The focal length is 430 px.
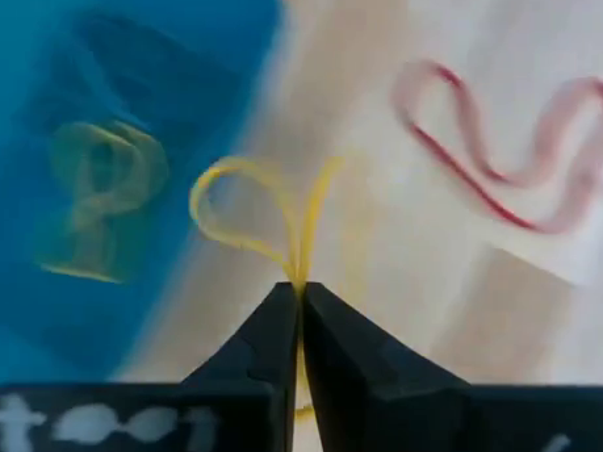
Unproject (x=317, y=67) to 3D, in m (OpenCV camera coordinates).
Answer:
(0.007, -0.078, 0.211)

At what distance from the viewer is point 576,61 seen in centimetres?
22.2

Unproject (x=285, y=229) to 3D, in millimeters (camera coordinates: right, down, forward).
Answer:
(-8, 2, 204)

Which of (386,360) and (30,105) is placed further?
(30,105)

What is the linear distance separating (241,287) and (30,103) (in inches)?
5.29

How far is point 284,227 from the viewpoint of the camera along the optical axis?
20.4 centimetres

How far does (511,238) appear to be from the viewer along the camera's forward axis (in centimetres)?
21.2

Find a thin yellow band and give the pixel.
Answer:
(251, 213)

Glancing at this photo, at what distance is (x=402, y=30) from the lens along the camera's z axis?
216mm

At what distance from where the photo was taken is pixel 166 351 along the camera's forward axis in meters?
0.195

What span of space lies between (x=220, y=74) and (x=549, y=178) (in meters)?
0.168

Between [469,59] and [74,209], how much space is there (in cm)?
20.6

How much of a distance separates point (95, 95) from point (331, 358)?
0.596 feet

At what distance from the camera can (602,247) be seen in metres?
0.216

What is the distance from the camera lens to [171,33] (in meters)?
0.201

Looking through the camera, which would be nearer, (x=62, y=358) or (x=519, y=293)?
(x=62, y=358)

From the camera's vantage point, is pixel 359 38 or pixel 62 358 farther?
pixel 359 38

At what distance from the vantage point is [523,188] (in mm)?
215
